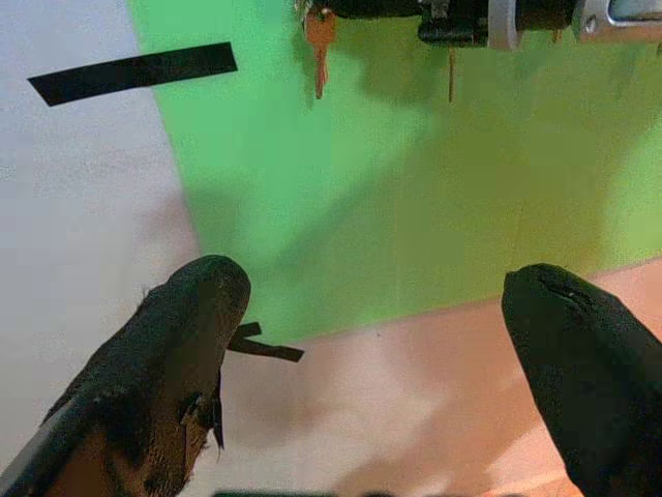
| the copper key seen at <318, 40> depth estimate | 24 centimeters |
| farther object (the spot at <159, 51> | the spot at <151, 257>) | The spot at <151, 257> |
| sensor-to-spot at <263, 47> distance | 25 centimeters |
